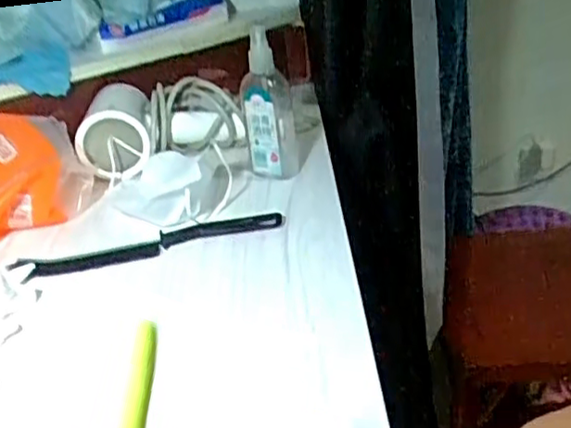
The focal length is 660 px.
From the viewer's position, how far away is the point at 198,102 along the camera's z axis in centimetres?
73.9

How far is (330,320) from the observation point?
45.6 cm

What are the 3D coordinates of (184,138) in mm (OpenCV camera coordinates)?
(-121, -91, 795)

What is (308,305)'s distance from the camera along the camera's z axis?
1.561 ft

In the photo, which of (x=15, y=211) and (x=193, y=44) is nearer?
(x=15, y=211)

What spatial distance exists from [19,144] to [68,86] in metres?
0.164

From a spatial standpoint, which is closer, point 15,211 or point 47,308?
point 47,308

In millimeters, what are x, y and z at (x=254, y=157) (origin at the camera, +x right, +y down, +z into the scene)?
(-31, -56, 662)

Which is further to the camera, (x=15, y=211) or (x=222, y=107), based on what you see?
(x=222, y=107)

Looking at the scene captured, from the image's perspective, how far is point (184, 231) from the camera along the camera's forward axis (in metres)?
0.559

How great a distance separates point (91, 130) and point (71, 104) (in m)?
0.120

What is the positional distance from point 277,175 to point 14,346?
0.993 feet

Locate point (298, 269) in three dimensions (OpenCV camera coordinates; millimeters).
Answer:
(10, 42, 502)

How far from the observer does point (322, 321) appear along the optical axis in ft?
1.501

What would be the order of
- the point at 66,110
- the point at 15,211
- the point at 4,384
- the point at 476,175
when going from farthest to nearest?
the point at 476,175 > the point at 66,110 > the point at 15,211 > the point at 4,384

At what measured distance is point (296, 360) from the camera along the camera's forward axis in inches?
18.27

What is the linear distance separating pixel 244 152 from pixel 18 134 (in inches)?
9.07

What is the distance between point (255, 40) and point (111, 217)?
209 millimetres

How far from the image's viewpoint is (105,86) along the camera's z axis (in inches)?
31.00

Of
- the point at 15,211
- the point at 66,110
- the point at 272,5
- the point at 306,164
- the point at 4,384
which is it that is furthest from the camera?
the point at 272,5

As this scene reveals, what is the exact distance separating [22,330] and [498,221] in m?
1.340

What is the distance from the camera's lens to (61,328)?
1.571 ft

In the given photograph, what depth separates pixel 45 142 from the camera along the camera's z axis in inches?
24.21
